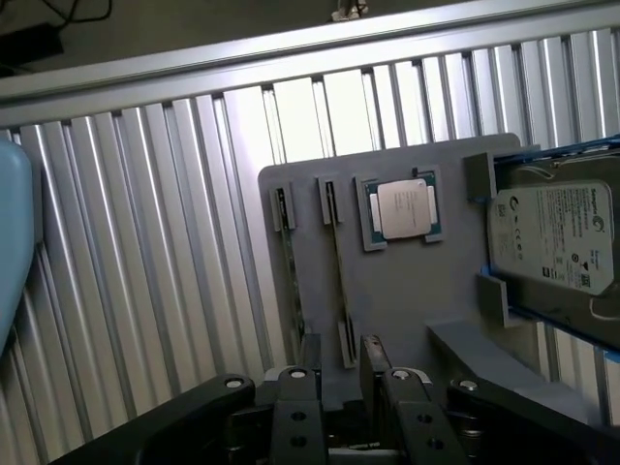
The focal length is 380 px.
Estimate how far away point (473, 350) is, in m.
0.251
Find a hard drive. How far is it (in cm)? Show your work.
Location: (554, 247)
Edge pixels: (553, 150), (553, 323)
Apparent span = 323 − 150 = 173 px
Actual span ≈ 10.5 cm
Distance from the camera = focal length × actual span / apparent span = 380 × 10.5 / 173 = 23.1 cm
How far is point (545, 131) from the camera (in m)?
0.307
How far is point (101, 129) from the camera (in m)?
0.305
